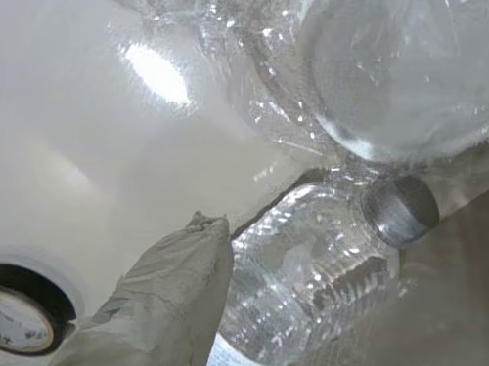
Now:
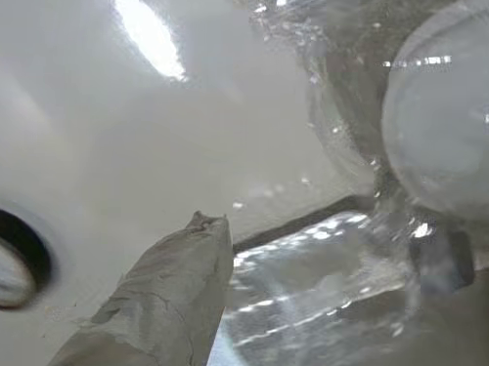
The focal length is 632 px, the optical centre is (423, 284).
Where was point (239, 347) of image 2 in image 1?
[242, 341]
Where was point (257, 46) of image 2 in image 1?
[173, 46]
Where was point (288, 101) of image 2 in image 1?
[219, 92]
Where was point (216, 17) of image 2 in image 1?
[127, 28]
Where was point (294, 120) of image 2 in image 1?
[230, 110]
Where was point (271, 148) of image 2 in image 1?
[219, 143]
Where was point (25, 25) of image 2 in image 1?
out of view
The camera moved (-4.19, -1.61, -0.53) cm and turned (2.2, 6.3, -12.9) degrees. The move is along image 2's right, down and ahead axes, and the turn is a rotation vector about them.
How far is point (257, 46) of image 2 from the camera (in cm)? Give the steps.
Match in image 1: (173, 46)
Lens distortion: small
Corrected for the turn = (173, 46) rotated by (-2.2, -6.3, 12.9) degrees = (154, 4)
Parallax in x = 154 - 257 = -103 px
Pixels from centre = 154 - 423 = -269 px
Depth = (focal length * move right - pixels from centre * move ahead) / parallax = (632 * (-4.19) - (-269) * (-0.53)) / (-103) = (-2648.08 - 142.57) / (-103) = -2790.65 / (-103) = 27.1 cm
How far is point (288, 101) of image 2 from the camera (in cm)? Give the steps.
Match in image 1: (219, 92)
Lens distortion: small
Corrected for the turn = (219, 92) rotated by (-2.2, -6.3, 12.9) degrees = (190, 62)
Parallax in x = 190 - 288 = -98 px
Pixels from centre = 190 - 423 = -233 px
Depth = (focal length * move right - pixels from centre * move ahead) / parallax = (632 * (-4.19) - (-233) * (-0.53)) / (-98) = (-2648.08 - 123.49) / (-98) = -2771.57 / (-98) = 28.3 cm
